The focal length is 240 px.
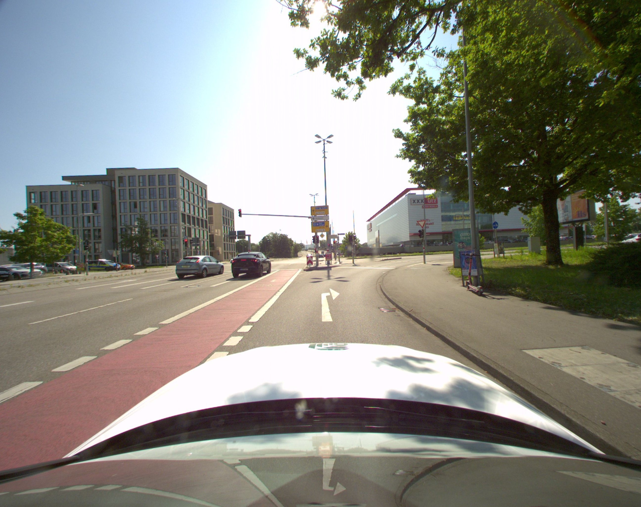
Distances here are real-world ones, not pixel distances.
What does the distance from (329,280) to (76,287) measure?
13548 mm

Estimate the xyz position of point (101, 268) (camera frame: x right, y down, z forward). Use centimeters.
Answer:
(-3603, 257, 3870)

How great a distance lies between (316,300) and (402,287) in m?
3.55

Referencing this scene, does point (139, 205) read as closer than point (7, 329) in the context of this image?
No

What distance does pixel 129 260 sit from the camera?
65.4m

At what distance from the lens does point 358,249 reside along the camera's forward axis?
239ft

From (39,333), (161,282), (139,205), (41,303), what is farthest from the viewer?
(139,205)

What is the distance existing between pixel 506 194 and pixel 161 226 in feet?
251

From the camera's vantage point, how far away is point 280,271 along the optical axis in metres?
20.5

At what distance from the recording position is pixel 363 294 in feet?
28.5

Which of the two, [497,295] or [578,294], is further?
[497,295]

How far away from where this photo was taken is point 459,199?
52.8 feet

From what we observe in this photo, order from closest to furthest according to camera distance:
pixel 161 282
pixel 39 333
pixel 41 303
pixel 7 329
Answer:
pixel 39 333 → pixel 7 329 → pixel 41 303 → pixel 161 282

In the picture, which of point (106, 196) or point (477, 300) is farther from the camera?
point (106, 196)

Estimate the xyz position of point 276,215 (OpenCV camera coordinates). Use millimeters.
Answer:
(-5219, -3866, 25954)

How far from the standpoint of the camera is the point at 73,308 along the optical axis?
289 inches

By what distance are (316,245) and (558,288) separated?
45.1 m

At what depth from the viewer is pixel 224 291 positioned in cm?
1013

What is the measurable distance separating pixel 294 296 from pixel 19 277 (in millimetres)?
32540

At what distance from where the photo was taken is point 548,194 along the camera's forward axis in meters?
12.5

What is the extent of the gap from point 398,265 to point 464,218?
42.5 m

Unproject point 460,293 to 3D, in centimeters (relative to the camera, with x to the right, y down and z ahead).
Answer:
(414, 126, 735)

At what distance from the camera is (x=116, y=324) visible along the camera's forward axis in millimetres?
5479
